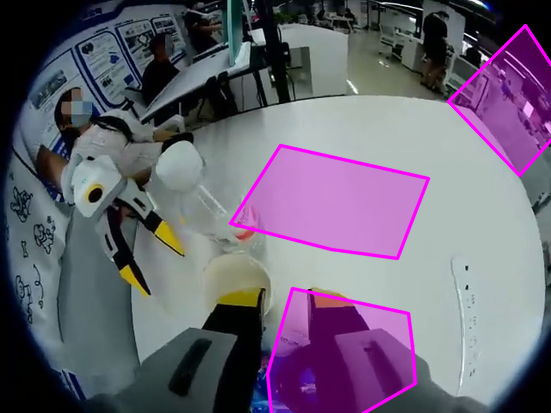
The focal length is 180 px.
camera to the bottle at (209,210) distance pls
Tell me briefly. Approximately 0.130 metres.
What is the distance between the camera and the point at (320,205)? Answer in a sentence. It's about 0.266 metres away.
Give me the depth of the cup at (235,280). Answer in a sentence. The depth is 0.166 metres.
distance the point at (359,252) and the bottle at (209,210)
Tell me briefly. roughly 0.193 metres
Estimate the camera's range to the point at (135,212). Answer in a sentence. It's roughly 0.171 metres from the lens.
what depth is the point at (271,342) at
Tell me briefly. 0.176 metres.
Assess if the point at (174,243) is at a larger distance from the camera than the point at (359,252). no
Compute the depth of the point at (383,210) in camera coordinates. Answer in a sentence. It's roughly 0.246 metres from the lens.
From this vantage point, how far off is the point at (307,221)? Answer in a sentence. It's 0.257 metres away.
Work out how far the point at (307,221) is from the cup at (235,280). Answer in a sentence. The distance is about 0.133 metres.
